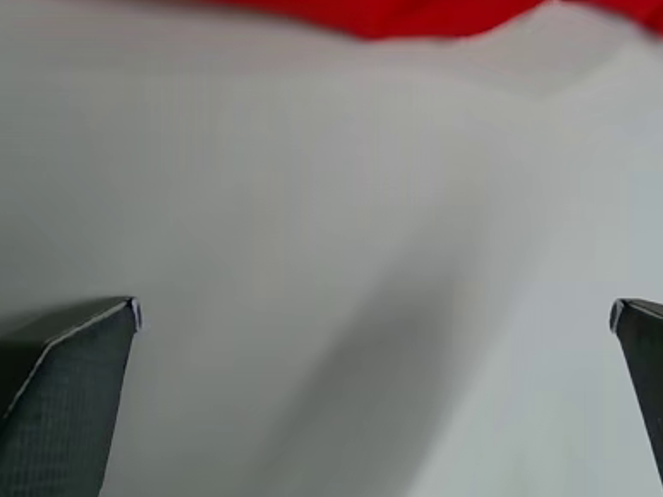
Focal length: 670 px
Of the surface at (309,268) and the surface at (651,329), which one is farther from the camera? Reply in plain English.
Looking at the surface at (651,329) and the surface at (309,268), the one further back is the surface at (309,268).
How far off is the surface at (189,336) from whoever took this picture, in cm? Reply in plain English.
The distance between the lens and the surface at (189,336) is 10.2 cm.
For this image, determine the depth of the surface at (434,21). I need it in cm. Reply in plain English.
The surface at (434,21) has a depth from the camera of 14.1 cm.
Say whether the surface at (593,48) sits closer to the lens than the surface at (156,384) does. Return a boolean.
false
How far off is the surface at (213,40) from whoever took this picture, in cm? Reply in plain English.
The surface at (213,40) lies at roughly 11.2 cm from the camera.
